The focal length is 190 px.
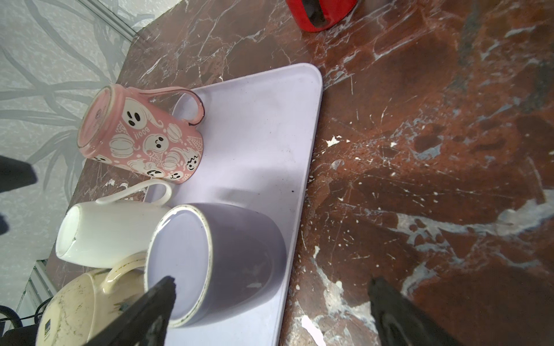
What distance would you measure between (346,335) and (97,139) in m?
0.282

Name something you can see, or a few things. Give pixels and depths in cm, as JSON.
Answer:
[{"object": "squat cream mug", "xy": [68, 311], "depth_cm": 19.6}, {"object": "plain white mug", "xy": [111, 237], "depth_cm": 21.4}]

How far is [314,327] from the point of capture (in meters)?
0.159

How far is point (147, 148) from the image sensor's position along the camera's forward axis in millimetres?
231

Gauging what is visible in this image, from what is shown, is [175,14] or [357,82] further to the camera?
[175,14]

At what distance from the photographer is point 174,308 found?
12.5 centimetres

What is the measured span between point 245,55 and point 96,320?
0.361 metres

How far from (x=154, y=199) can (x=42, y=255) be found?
550mm

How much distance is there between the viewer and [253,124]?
254mm

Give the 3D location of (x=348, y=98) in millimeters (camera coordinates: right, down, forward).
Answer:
(80, -72, 199)

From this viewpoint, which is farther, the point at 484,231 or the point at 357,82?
the point at 357,82

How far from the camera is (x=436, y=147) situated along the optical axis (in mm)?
151

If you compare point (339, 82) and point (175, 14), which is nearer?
point (339, 82)

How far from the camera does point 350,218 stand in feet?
0.551

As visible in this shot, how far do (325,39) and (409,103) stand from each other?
0.126 m

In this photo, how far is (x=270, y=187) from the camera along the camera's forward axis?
21.5 centimetres

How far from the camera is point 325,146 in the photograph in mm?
198

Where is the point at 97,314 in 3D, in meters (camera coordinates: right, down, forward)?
(-0.177, 0.135, 0.201)
